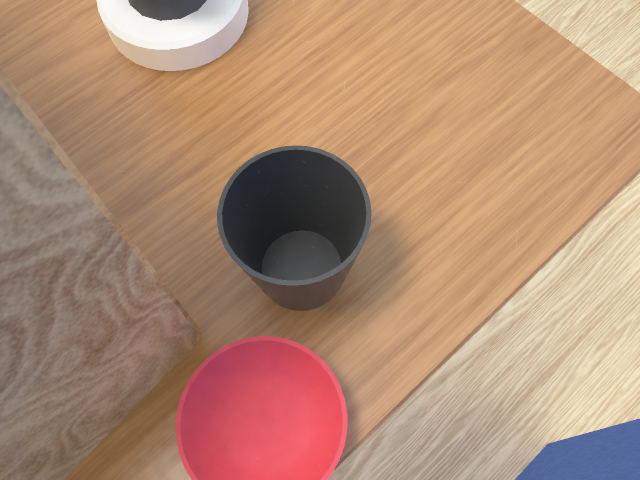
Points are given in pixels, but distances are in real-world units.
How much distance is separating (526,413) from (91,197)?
49.89 inches

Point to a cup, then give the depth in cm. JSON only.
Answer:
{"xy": [295, 223], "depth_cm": 46.0}

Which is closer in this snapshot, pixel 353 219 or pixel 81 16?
pixel 353 219

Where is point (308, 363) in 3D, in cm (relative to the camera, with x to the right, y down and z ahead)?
(-0.8, 8.1, 41.5)

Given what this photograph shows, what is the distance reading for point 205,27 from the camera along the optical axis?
505 mm

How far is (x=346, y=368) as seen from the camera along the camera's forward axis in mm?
432

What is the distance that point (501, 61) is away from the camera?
1.736 feet

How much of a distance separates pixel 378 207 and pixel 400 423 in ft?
3.132

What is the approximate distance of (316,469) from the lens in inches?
15.46

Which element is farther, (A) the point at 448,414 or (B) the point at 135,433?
(A) the point at 448,414

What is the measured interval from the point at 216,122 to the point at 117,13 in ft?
0.394

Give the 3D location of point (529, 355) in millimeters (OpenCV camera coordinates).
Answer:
(460, 253, 1381)

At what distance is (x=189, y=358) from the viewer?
43.7cm

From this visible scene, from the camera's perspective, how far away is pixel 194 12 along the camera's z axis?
51.1cm

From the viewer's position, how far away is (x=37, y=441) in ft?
1.116

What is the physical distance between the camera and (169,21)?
0.508 m

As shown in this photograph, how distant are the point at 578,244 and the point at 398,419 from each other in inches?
23.38
